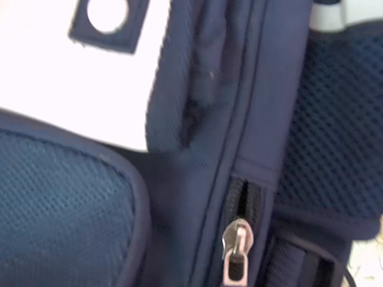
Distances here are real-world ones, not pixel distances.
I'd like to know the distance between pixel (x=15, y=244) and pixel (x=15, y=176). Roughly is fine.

2 centimeters

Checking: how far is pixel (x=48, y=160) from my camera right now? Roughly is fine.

11 centimeters

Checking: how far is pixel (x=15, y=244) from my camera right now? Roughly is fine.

11 centimeters

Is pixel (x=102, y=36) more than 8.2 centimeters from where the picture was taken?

Yep

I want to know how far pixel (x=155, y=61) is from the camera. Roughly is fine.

10 centimeters

